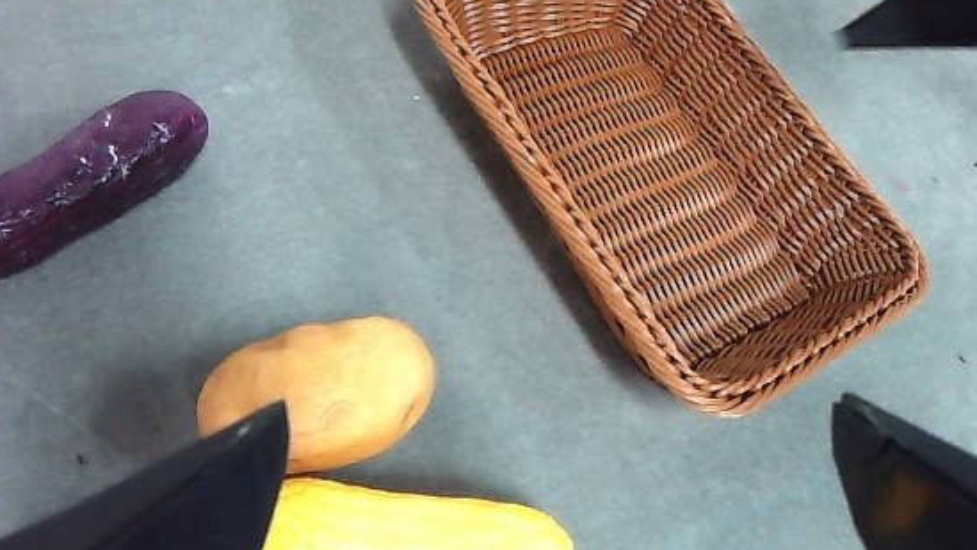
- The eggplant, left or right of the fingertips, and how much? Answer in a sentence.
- Lining my fingers up with the eggplant takes a sideways move of 20.6 centimetres left.
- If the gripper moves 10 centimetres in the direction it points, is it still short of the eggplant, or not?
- yep
